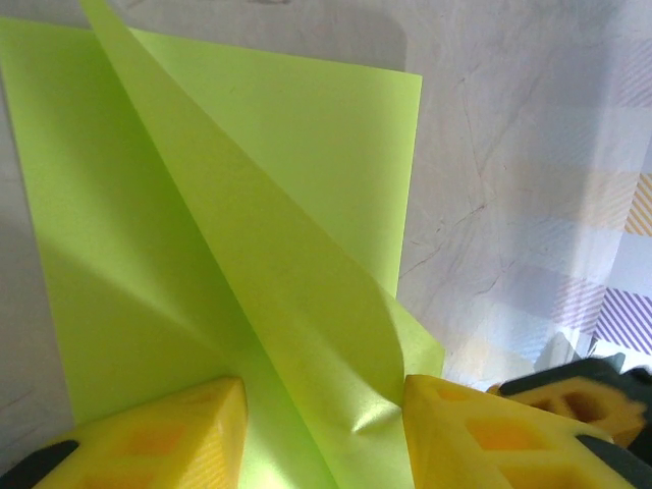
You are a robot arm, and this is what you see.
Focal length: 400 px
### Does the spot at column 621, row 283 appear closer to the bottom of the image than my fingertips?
No.

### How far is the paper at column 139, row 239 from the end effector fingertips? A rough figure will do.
Roughly 5 centimeters.

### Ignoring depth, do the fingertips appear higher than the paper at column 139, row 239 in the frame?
No.

